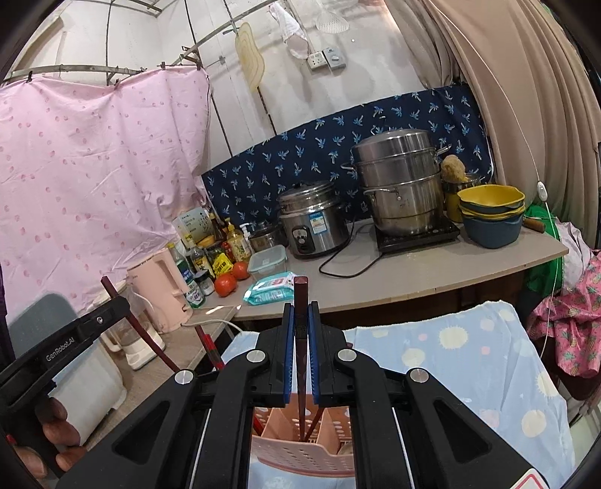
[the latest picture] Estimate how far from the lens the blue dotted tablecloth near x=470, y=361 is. ~29.8 centimetres.
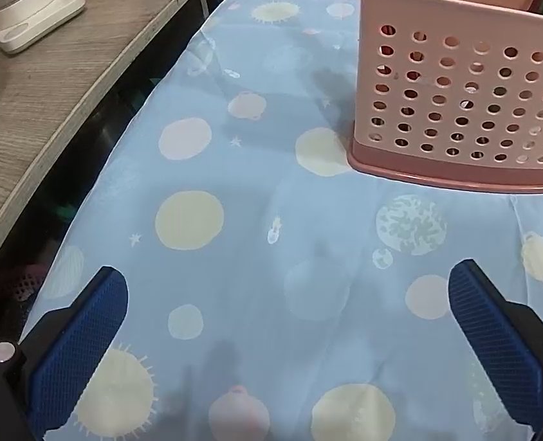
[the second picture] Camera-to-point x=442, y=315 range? ~22.8 centimetres.
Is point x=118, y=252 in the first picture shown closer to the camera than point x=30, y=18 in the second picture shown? No.
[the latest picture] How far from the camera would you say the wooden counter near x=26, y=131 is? ~31.4 centimetres.
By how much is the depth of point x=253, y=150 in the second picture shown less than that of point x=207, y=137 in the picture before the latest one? 84.6 centimetres.
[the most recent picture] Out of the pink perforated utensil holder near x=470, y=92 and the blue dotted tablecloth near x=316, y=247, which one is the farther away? The blue dotted tablecloth.
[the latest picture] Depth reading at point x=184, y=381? ~22.6 centimetres.
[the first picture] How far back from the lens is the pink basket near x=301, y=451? ~17.8 centimetres.
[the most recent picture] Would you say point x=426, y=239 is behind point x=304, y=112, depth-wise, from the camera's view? No.
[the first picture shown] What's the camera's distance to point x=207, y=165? ~122.5 centimetres.
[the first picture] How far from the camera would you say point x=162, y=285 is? ~62.5 centimetres.
